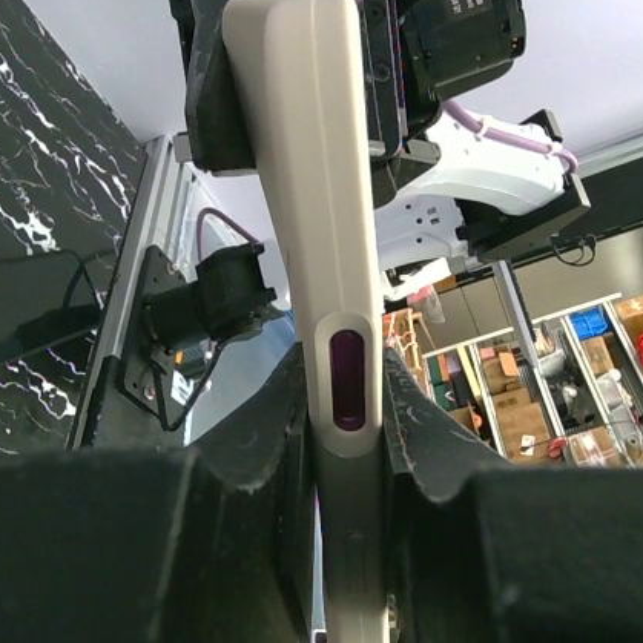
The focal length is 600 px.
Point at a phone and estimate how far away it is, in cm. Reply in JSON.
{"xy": [8, 309], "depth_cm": 45.2}
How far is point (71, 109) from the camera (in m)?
0.627
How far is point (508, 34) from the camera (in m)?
0.260
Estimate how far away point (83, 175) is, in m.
0.612
